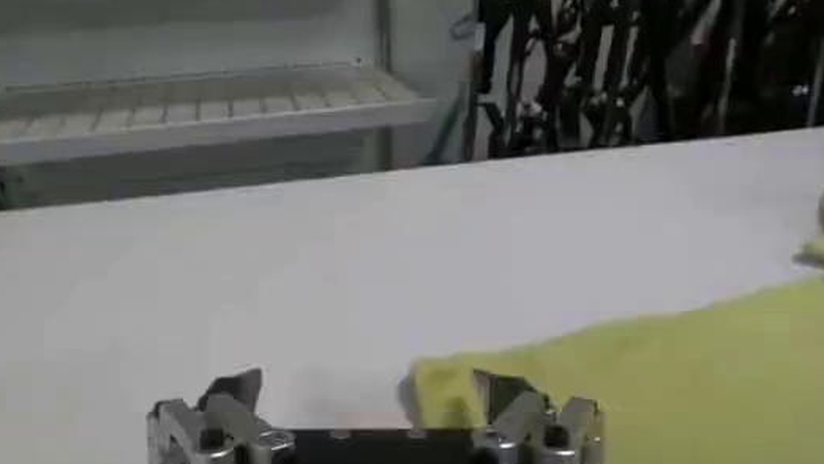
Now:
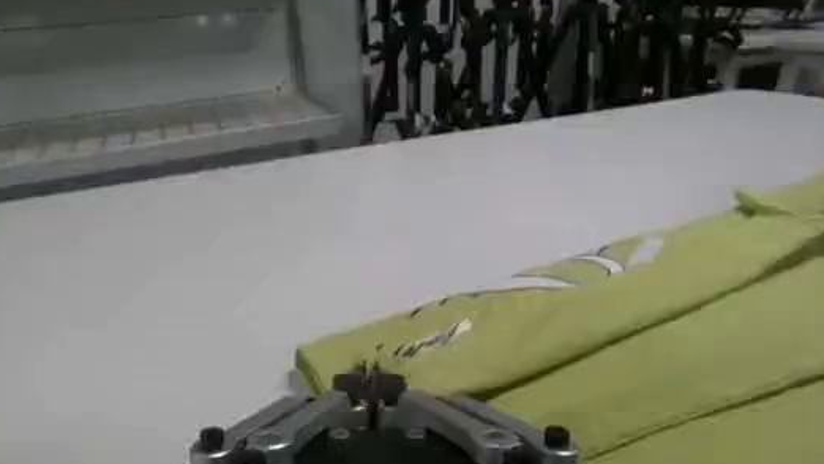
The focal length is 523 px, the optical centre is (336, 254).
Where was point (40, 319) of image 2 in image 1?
[84, 448]
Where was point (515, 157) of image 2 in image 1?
[714, 198]
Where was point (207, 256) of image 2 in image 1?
[320, 342]
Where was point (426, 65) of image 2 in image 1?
[534, 44]
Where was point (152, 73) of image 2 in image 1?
[221, 35]
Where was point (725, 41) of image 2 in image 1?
out of view
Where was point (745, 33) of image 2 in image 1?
out of view
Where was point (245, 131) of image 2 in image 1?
[325, 113]
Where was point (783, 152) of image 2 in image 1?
out of view
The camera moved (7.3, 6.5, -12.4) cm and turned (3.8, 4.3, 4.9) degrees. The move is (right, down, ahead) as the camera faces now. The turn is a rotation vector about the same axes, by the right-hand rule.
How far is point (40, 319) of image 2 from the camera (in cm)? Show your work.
Match in image 1: (84, 448)
Lens distortion: small
With the camera's turn undone = (84, 448) rotated by (-3.8, -4.3, -4.9) degrees = (46, 522)
Parallax in y = 522 - 319 = 203 px
Pixels from centre = 522 - 254 = 268 px
Depth = (focal length * move down - pixels from centre * move ahead) / parallax = (523 * 6.5 - 268 * (-12.4)) / 203 = (3399.5 - (-3323.2)) / 203 = 6722.7 / 203 = 33.1 cm
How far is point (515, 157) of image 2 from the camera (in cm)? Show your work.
Match in image 1: (714, 198)
Lens distortion: small
With the camera's turn undone = (714, 198) rotated by (-3.8, -4.3, -4.9) degrees = (651, 206)
Parallax in x = 651 - 515 = 136 px
Pixels from centre = 651 - 336 = 315 px
Depth = (focal length * move right - pixels from centre * move ahead) / parallax = (523 * 7.3 - 315 * (-12.4)) / 136 = (3817.9 - (-3906)) / 136 = 7723.9 / 136 = 56.8 cm
